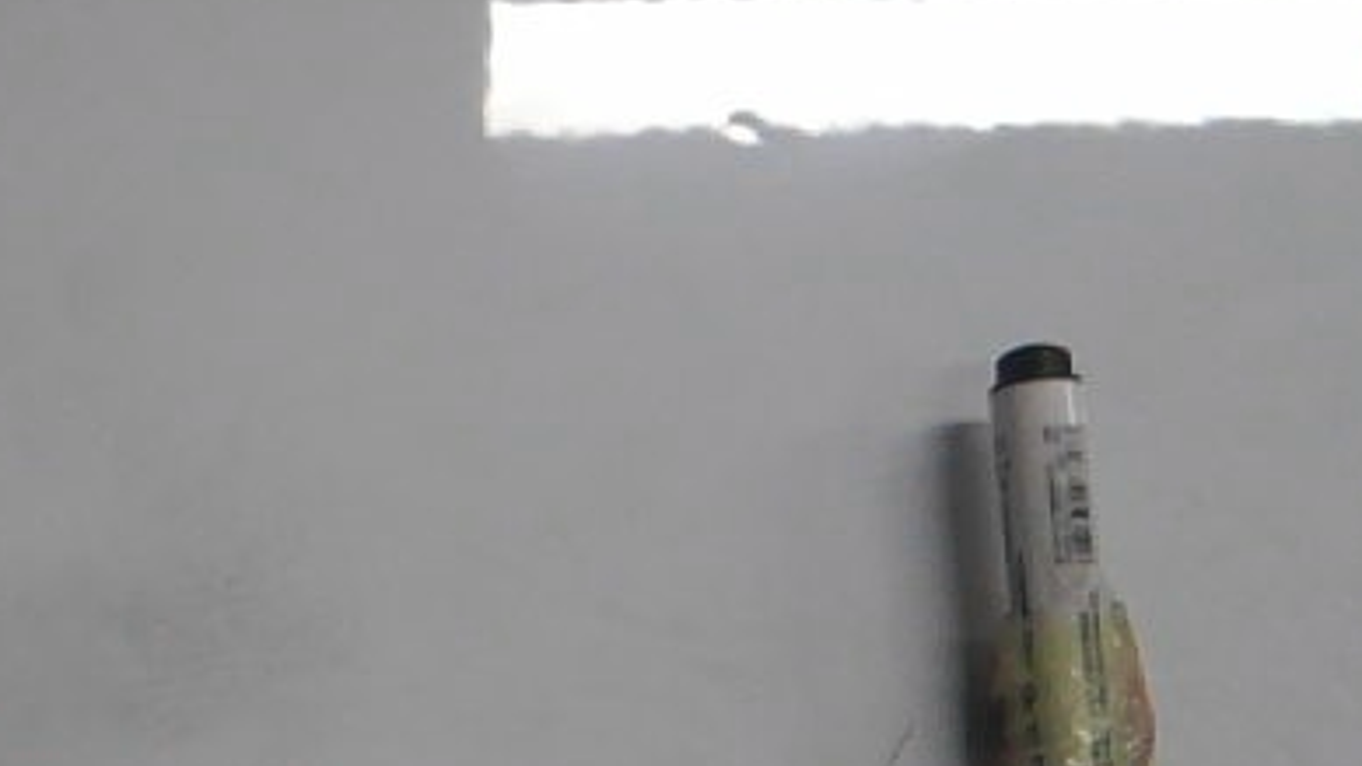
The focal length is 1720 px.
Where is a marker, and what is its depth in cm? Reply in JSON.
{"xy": [1066, 683], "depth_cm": 29.9}
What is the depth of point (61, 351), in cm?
31.8
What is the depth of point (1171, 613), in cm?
33.1
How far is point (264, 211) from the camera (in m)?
0.325
